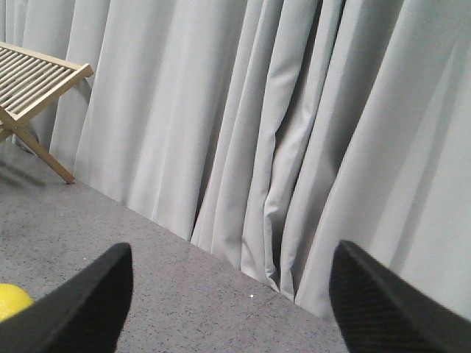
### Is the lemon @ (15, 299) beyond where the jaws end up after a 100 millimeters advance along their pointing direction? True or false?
True

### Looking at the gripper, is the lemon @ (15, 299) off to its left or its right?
Left

